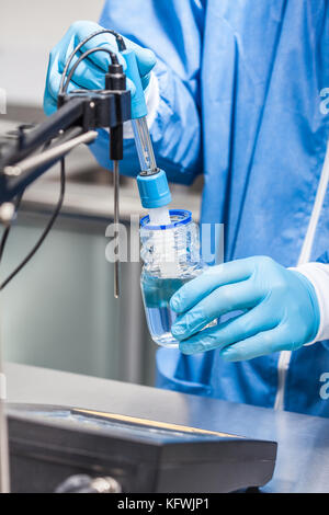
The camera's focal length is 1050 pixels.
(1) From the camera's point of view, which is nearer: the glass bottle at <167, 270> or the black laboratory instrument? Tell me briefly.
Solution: Should be the black laboratory instrument.
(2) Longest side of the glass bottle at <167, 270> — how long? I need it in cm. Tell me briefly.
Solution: Around 11.9 centimeters, longest side.
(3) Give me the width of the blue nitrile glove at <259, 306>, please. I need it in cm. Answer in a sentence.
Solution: It's about 8.9 centimeters across.
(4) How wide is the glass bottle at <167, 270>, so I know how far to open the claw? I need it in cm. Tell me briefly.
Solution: Maybe 5.0 centimeters.
